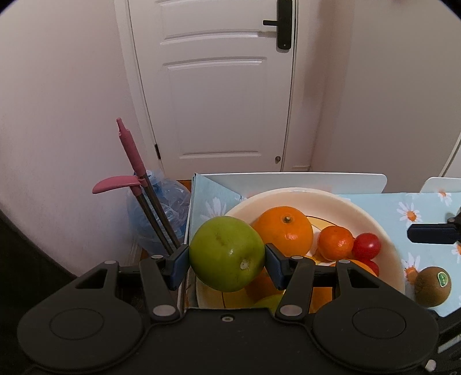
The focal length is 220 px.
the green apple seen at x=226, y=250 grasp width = 0.048 m
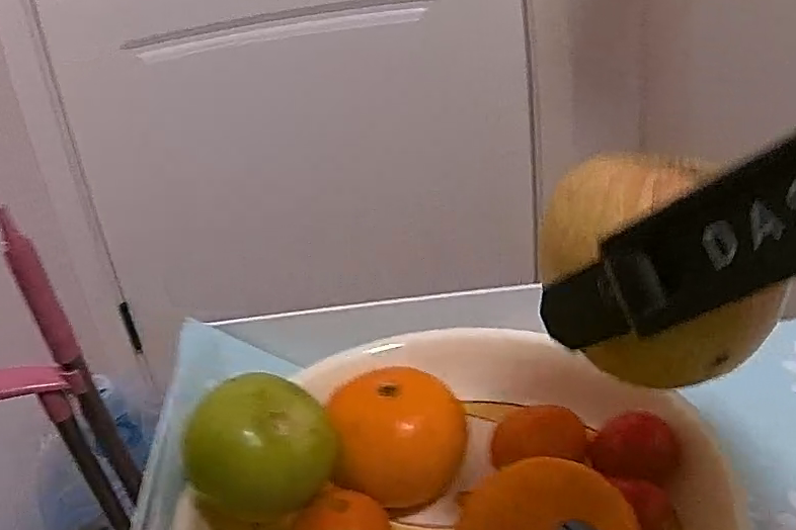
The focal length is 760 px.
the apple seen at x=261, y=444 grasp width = 0.049 m
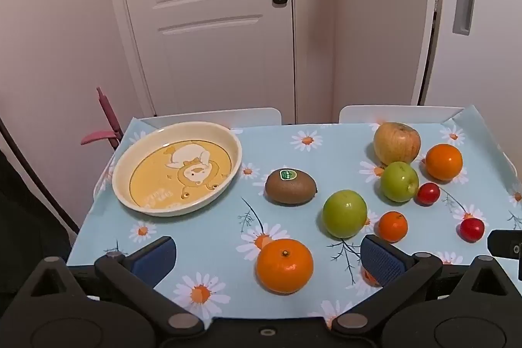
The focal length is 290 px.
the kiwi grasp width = 0.046 m
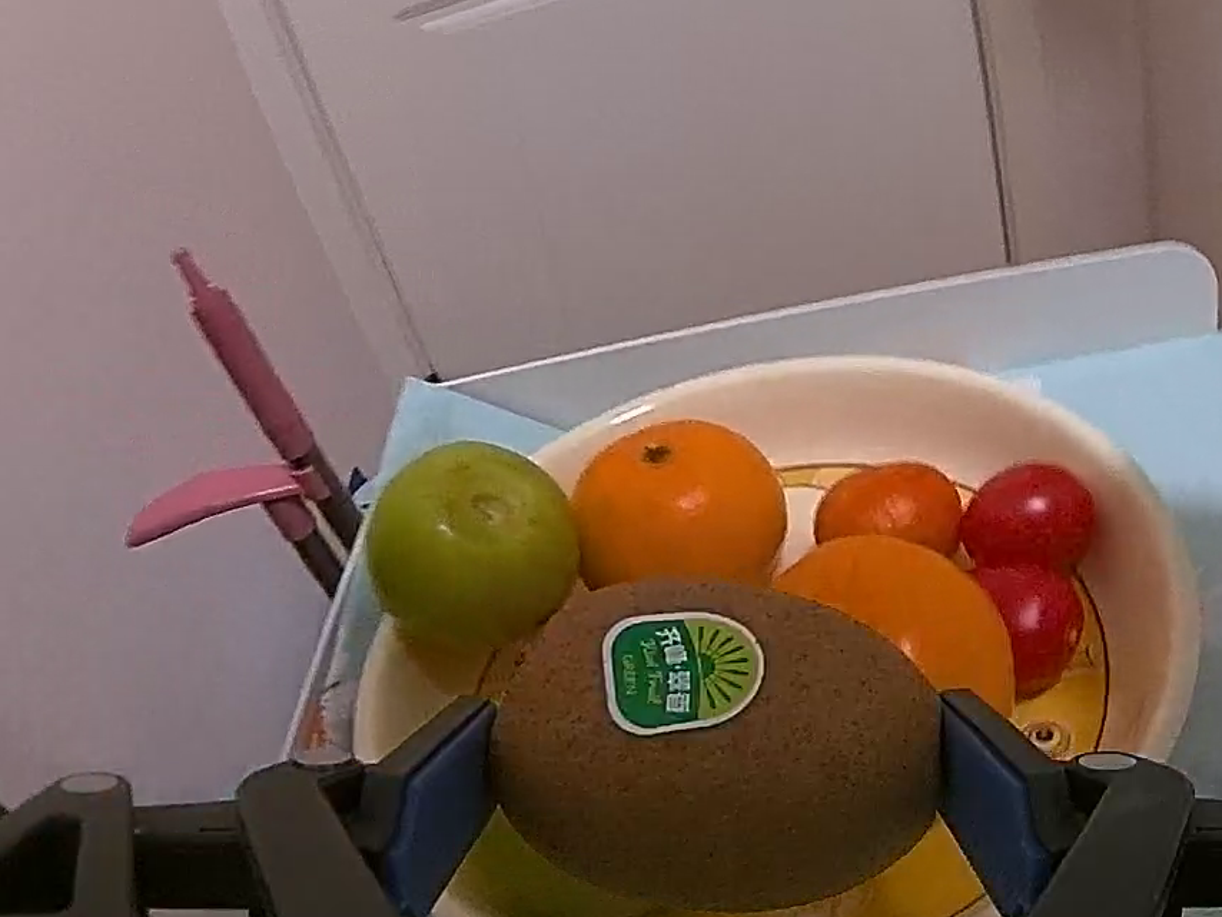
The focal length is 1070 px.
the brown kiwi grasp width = 0.058 m
